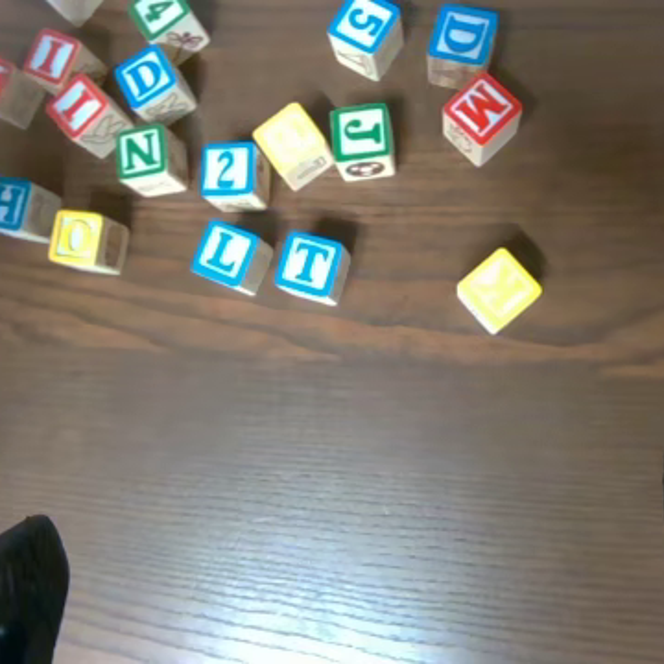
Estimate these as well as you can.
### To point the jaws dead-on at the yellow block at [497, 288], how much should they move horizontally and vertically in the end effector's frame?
right: 7.2 centimeters, down: 3.2 centimeters

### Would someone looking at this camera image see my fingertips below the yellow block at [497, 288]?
yes

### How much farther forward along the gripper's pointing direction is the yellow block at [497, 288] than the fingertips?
approximately 20.3 centimeters

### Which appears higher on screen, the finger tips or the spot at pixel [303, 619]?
the finger tips

